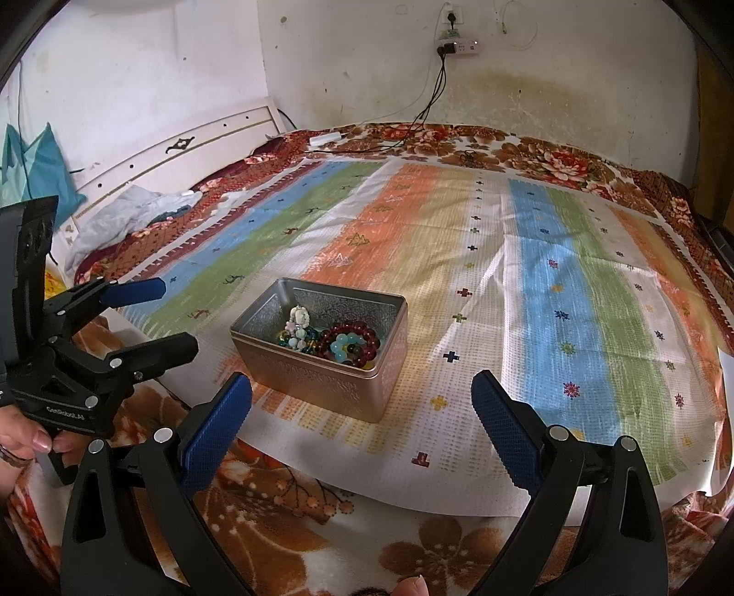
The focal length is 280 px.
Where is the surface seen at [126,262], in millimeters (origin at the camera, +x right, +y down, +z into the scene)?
(-574, -91, 492)

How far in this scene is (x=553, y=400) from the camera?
0.22 meters

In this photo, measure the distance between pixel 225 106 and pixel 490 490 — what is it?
152.1 centimetres

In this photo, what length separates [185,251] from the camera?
1.683 feet

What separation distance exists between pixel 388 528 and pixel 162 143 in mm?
1280

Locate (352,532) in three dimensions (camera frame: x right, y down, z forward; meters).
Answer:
(-0.010, 0.175, 0.160)

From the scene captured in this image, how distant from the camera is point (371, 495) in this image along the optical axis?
17.4 centimetres

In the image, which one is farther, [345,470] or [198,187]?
[198,187]

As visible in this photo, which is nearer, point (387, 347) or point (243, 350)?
point (387, 347)

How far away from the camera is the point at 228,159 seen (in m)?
1.05

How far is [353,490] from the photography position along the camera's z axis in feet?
0.59

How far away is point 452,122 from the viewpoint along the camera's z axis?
3.192 feet

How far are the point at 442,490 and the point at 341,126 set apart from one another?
4.639 feet

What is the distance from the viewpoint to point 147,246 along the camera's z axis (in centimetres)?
54.6

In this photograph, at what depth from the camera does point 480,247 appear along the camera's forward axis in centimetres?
42.9

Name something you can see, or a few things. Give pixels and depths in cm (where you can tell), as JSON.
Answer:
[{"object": "floral blanket", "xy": [321, 527], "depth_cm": 16.2}, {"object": "white headboard", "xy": [184, 151], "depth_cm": 85.4}, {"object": "striped cloth", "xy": [574, 298], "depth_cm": 32.4}, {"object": "rectangular metal tin", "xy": [321, 390], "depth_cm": 22.2}, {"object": "wall socket", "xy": [459, 46]}]

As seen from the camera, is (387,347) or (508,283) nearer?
(387,347)

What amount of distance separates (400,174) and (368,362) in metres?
0.63
